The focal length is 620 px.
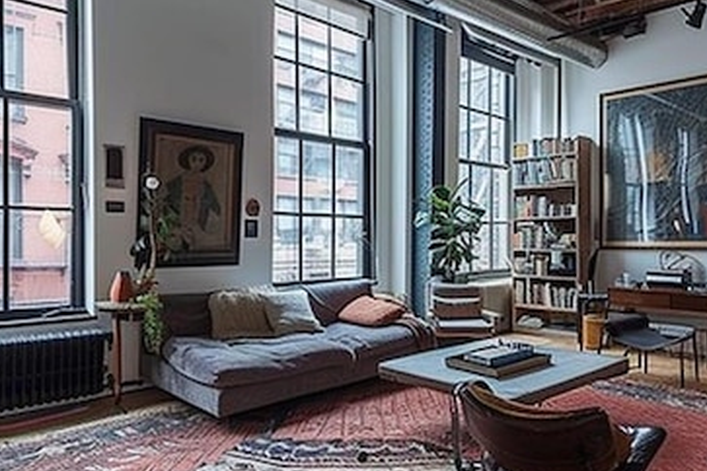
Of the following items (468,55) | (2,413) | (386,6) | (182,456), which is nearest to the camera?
(182,456)

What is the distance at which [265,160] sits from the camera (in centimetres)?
576

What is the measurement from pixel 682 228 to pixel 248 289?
4468 mm

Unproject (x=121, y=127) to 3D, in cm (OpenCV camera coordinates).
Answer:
(-172, -81, 492)

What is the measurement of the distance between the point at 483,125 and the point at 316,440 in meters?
5.04

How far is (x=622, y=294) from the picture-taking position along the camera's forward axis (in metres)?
6.24

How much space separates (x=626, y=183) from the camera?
22.2ft

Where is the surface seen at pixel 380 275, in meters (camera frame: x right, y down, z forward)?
(0.32, 0.44, 6.86)

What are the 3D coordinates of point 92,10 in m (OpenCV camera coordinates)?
(-1.85, -1.62, 4.74)

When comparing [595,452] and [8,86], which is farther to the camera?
[8,86]

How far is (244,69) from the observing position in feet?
18.3

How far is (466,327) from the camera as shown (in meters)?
5.63

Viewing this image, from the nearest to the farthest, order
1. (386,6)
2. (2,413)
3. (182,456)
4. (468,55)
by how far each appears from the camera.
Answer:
1. (182,456)
2. (2,413)
3. (386,6)
4. (468,55)

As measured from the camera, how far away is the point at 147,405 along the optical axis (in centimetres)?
465

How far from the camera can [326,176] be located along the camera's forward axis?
6413 millimetres

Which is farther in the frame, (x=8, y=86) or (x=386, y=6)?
(x=386, y=6)

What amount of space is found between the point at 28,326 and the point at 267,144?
2372 mm

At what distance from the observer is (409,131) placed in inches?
267

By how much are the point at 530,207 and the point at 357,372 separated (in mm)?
3626

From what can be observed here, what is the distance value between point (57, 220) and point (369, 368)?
8.32 ft

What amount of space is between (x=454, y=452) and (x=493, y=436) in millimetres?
1275

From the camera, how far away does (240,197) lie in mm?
5574

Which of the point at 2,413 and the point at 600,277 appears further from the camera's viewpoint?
the point at 600,277
